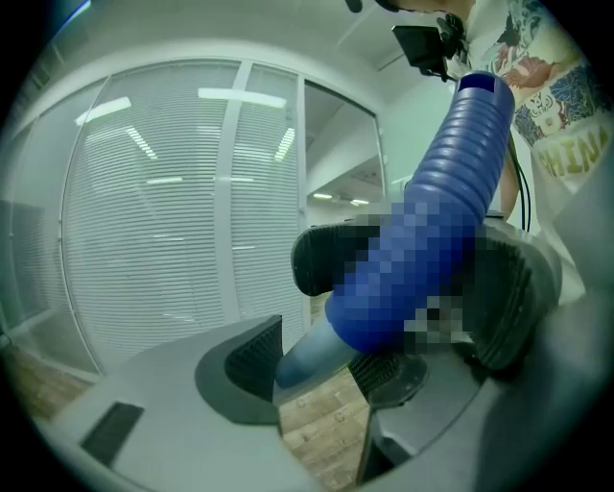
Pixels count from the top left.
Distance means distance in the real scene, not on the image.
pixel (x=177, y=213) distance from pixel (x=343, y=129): 2.986 metres
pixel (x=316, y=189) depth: 3.610 metres
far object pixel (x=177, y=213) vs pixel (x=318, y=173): pixel (x=318, y=173)
